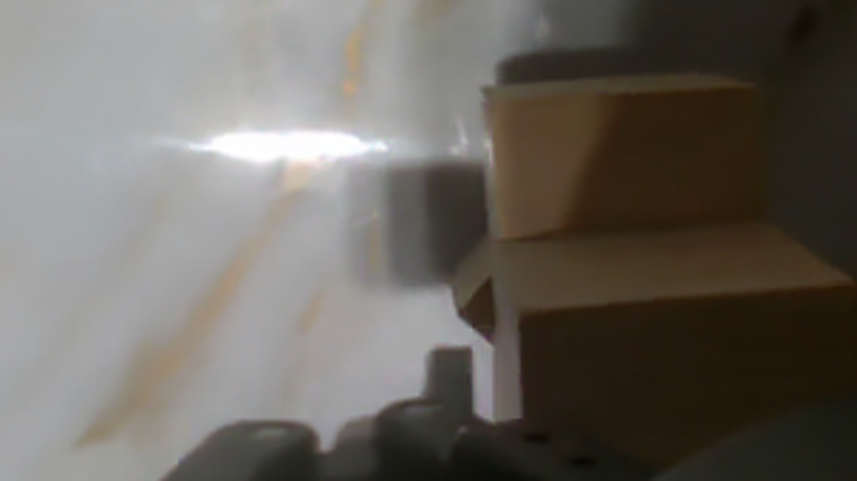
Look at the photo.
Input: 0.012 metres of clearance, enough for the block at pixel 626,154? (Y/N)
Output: N
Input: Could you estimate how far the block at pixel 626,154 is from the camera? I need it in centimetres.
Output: ~23 centimetres
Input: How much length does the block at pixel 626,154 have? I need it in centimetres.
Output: ~5 centimetres
